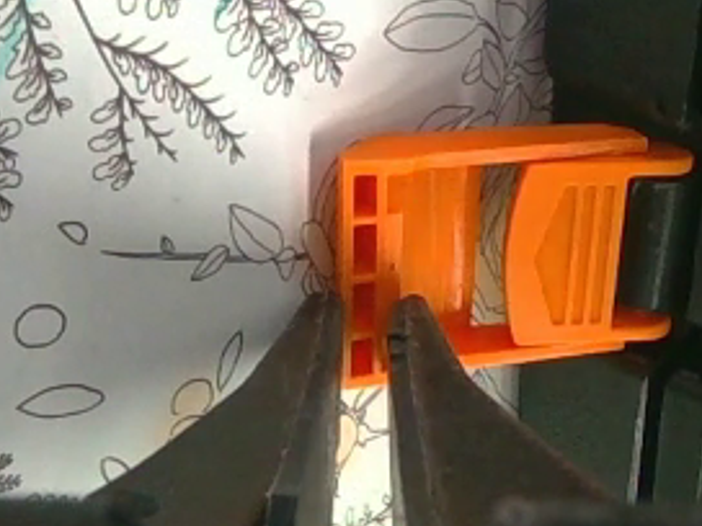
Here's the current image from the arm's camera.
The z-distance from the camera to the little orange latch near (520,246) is 15 cm.
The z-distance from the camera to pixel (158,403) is 14 cm.
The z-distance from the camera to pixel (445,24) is 15 cm.
